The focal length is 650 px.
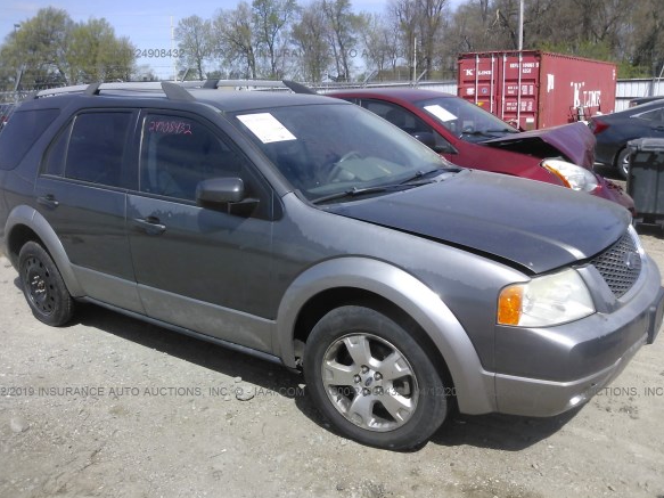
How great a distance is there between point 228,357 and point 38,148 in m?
2.12

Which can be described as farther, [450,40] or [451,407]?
[450,40]

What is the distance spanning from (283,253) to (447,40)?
63346 mm

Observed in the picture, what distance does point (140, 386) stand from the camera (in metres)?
4.10

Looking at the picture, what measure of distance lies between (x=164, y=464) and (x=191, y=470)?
166mm

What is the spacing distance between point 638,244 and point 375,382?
1.76 metres

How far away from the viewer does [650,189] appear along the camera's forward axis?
23.8ft

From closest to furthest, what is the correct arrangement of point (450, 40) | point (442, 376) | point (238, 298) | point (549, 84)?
point (442, 376) < point (238, 298) < point (549, 84) < point (450, 40)

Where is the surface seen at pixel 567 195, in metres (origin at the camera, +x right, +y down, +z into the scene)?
(1.37, -0.31, 3.79)

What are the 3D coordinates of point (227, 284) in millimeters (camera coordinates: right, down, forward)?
(-589, 199, 3624)

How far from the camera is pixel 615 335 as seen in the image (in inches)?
113

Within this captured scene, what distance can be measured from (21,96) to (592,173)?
8.57 m

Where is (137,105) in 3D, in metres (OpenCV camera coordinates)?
(-1.25, -0.92, 4.13)

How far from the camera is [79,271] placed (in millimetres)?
4546

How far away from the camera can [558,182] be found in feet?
18.6

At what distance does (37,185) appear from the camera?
472 centimetres

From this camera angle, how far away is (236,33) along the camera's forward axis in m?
43.0

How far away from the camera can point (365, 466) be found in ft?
10.4

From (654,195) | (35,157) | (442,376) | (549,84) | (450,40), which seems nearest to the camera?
(442,376)

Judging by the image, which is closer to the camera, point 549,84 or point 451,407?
point 451,407

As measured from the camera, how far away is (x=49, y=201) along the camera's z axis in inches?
181

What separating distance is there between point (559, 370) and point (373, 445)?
3.42ft

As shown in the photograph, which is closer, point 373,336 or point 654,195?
point 373,336
